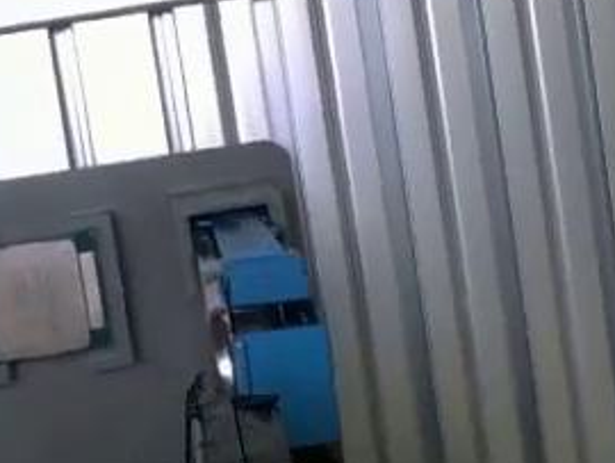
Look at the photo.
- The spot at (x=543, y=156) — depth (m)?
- ~0.369 m
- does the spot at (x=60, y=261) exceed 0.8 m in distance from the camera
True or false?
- False
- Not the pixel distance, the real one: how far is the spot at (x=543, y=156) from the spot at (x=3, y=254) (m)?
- ~0.213 m
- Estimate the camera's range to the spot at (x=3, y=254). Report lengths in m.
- ~0.316 m
